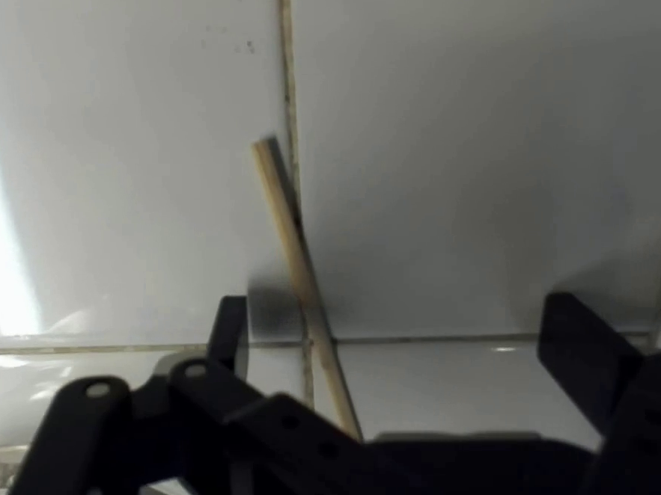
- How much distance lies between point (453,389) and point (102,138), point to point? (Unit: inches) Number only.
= 5
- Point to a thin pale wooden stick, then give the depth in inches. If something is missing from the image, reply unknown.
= (290,235), 6 inches
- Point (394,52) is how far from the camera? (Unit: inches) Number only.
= 5
